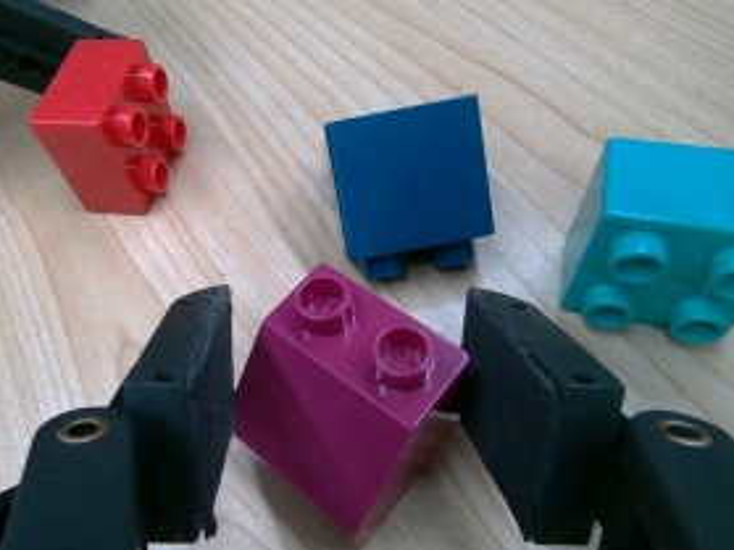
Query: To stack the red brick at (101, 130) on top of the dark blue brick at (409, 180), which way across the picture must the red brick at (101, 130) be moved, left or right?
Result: right
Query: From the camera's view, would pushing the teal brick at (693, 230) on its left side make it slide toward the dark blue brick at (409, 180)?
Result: no
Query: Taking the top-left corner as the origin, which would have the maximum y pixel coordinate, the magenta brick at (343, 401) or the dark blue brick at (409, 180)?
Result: the magenta brick
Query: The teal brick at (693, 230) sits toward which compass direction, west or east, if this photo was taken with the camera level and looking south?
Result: west
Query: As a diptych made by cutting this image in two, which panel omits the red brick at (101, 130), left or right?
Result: right
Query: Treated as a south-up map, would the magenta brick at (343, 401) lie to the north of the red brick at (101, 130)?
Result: yes
